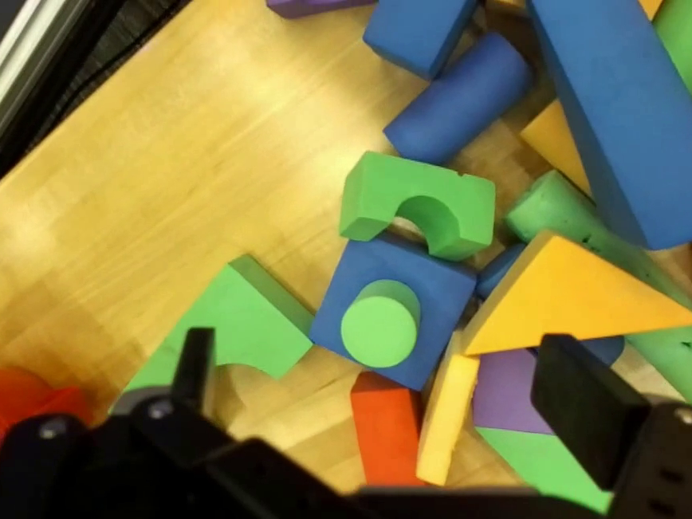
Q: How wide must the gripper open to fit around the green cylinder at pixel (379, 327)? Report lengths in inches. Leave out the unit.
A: 1.5
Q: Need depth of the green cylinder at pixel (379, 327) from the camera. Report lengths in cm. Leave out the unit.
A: 29.9
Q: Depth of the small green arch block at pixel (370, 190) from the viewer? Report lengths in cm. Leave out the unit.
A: 30.3
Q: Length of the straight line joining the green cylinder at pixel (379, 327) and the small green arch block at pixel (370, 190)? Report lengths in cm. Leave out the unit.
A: 7.1
